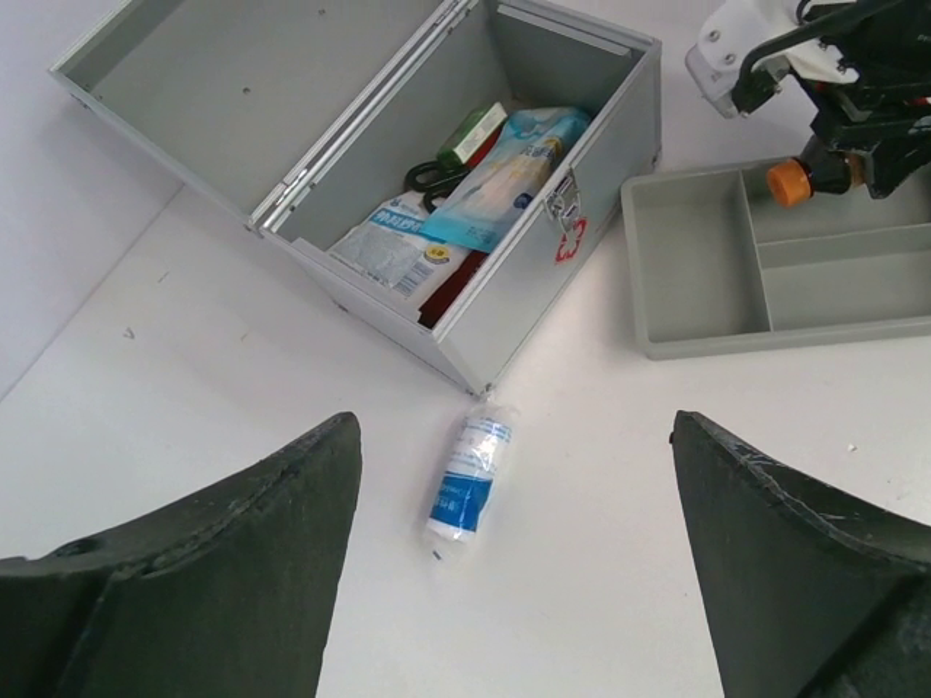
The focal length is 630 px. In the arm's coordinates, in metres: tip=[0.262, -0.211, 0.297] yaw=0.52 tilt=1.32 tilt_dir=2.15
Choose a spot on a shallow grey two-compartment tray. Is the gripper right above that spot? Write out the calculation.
Shallow grey two-compartment tray: at (853, 268)
Where the gripper would land: (614, 560)
Error right in the image: about 0.182 m
Error up in the image: about 0.194 m
Image right, in the arm's axes = (cos(yaw), sin(yaw)) = (cos(0.52), sin(0.52)) = (0.868, 0.497)
Image up, in the arm's axes = (-sin(yaw), cos(yaw)) = (-0.497, 0.868)
Move = error right * image right + error up * image up = 0.182 * (0.868, 0.497) + 0.194 * (-0.497, 0.868) = (0.062, 0.259) m
Target = tip + move = (0.262, -0.211) + (0.062, 0.259) = (0.324, 0.048) m
Length of the move = sqrt(0.062^2 + 0.259^2) = 0.266 m
Lined up (within 0.02 m)? 0.266 >= 0.02, so no
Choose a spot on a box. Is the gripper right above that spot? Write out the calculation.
Box: at (291, 98)
Where the gripper would land: (614, 560)
Error right in the image: about -0.207 m
Error up in the image: about 0.317 m
Image right, in the arm's axes = (cos(yaw), sin(yaw)) = (cos(0.52), sin(0.52)) = (0.868, 0.497)
Image up, in the arm's axes = (-sin(yaw), cos(yaw)) = (-0.497, 0.868)
Move = error right * image right + error up * image up = -0.207 * (0.868, 0.497) + 0.317 * (-0.497, 0.868) = (-0.337, 0.172) m
Target = tip + move = (0.262, -0.211) + (-0.337, 0.172) = (-0.075, -0.039) m
Length of the move = sqrt((-0.337)^2 + 0.172^2) = 0.378 m
Lined up (within 0.02 m)? 0.378 >= 0.02, so no
